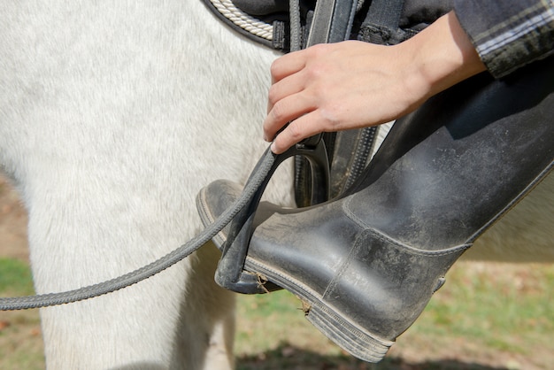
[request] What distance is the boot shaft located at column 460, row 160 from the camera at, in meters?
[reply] 0.918m
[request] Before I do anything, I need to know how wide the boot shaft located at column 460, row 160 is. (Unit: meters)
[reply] 0.130m
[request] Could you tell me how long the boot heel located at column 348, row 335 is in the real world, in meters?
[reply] 0.090m
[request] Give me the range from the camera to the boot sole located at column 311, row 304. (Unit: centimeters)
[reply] 97.9cm
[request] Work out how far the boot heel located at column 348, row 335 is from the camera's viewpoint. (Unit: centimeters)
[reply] 96.8cm
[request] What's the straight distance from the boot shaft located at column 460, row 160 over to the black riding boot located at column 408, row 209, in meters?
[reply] 0.071m
